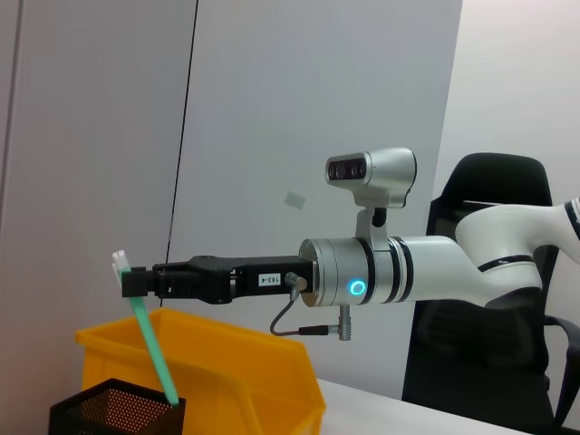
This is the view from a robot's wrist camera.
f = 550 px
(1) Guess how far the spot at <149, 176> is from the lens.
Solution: 0.784 metres.
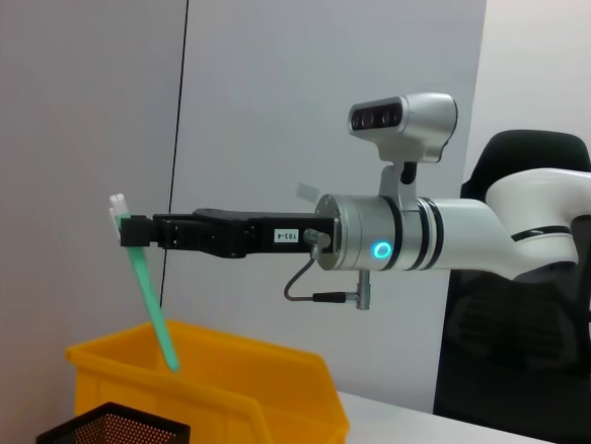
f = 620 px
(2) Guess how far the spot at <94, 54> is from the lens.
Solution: 0.626 metres.
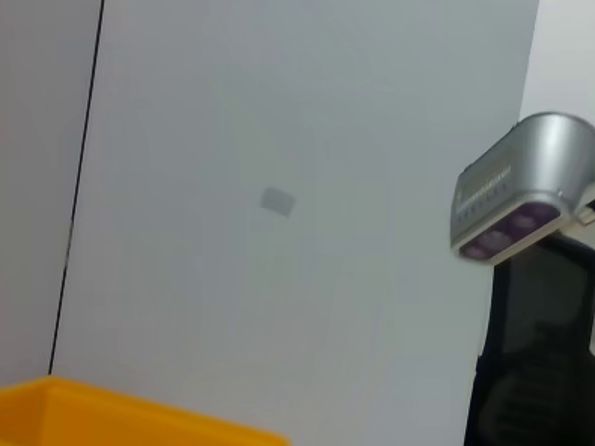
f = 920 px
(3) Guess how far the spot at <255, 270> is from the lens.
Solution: 0.854 metres.
